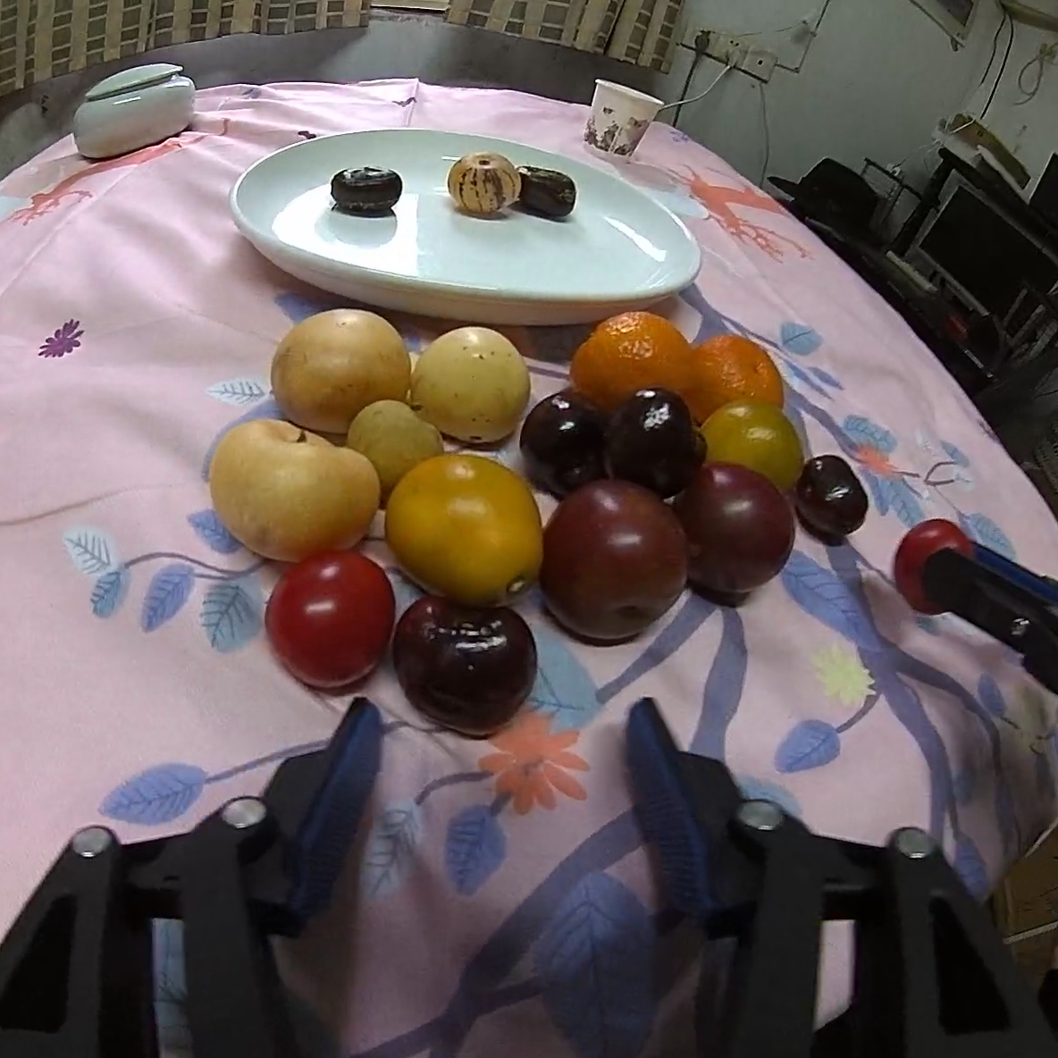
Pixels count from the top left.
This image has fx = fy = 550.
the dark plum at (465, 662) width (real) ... 3.2 cm
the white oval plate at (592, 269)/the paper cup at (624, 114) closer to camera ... The white oval plate
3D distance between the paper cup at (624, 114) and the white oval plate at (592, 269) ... 31.9 cm
